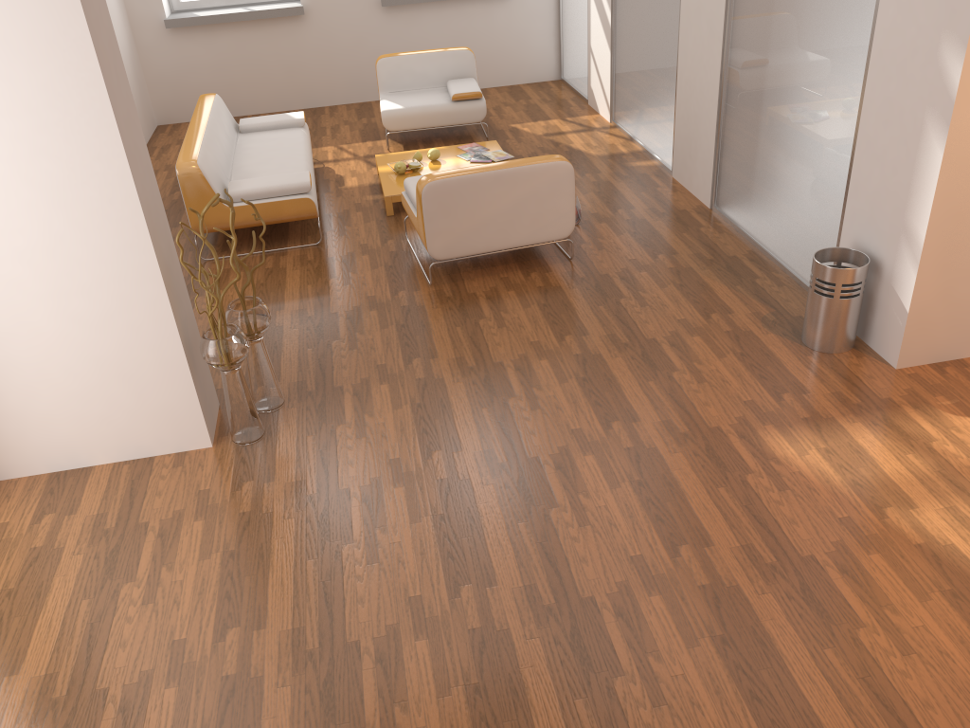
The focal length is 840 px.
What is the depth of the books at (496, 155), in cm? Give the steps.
Edges: (482, 154), (514, 157)
Actual size: about 24.6 cm
Size in the image = sqrt((514 - 482)^2 + (157 - 154)^2) = 32 px
Distance = focal length * actual size / size in the image = 840 * 24.6 / 32 = 645.8 cm
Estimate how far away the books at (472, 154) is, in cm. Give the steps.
Edges: (458, 156), (488, 156)
Actual size: about 24.0 cm
Size in the image = 488 - 458 = 30 px
Distance = focal length * actual size / size in the image = 840 * 24.0 / 30 = 672.0 cm
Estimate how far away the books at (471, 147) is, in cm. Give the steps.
Edges: (460, 149), (489, 148)
Actual size: about 23.5 cm
Size in the image = sqrt((489 - 460)^2 + (149 - 148)^2) = 29 px
Distance = focal length * actual size / size in the image = 840 * 23.5 / 29 = 680.7 cm
